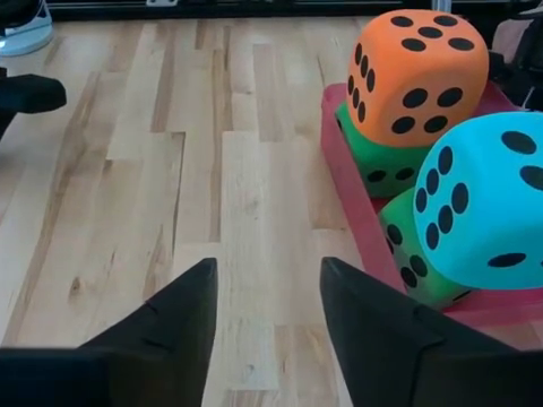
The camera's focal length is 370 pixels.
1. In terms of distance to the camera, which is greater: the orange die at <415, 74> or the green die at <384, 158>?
the green die
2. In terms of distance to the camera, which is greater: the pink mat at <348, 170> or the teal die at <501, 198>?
the pink mat
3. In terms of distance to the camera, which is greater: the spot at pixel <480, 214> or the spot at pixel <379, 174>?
the spot at pixel <379, 174>
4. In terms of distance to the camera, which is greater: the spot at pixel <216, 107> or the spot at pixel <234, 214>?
the spot at pixel <216, 107>
